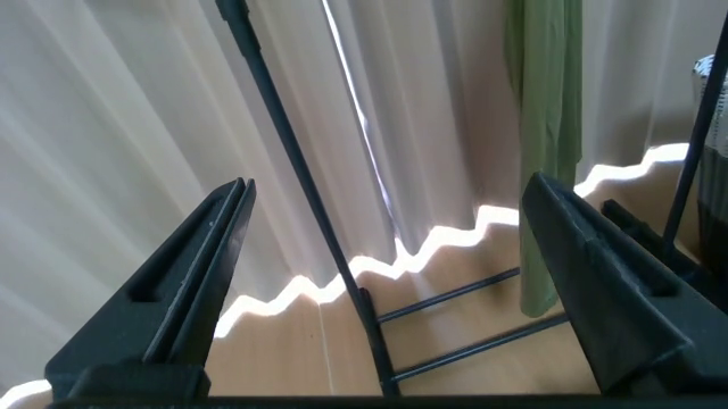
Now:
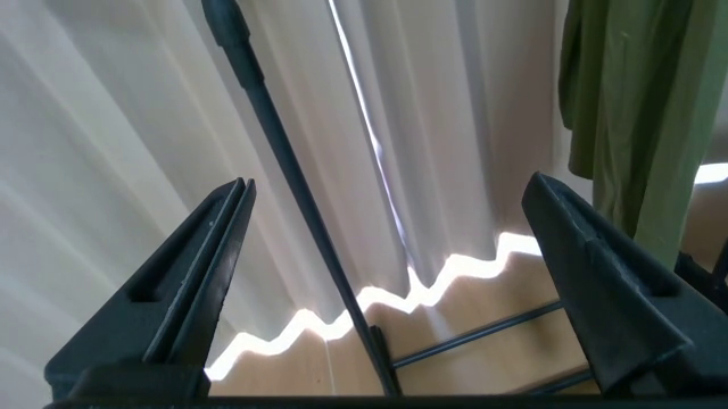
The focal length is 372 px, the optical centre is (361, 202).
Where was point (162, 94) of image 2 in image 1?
[175, 72]
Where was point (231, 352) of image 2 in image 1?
[232, 313]
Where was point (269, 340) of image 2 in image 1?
[266, 301]
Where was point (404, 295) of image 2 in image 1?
[391, 263]
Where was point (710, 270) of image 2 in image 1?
[661, 235]
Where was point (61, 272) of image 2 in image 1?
[84, 232]
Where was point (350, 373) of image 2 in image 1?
[341, 330]
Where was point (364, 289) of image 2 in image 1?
[355, 258]
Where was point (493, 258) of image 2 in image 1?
[472, 228]
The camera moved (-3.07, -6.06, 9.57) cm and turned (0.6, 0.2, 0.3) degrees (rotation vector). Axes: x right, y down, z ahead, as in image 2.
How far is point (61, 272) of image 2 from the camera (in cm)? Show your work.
Same point in image 1: (84, 232)
Lens distortion: small
Without the rotation = (84, 232) rotated by (-0.6, -0.2, -0.3) degrees = (82, 237)
Disparity in y = 237 - 272 = -35 px
Pixels from centre = 237 - 202 = 35 px
Depth = (focal length * move down - pixels from centre * move ahead) / disparity = (372 * (-6.06) - 35 * 9.57) / (-35) = (-2254.32 - 334.95) / (-35) = -2589.27 / (-35) = 74.0 cm
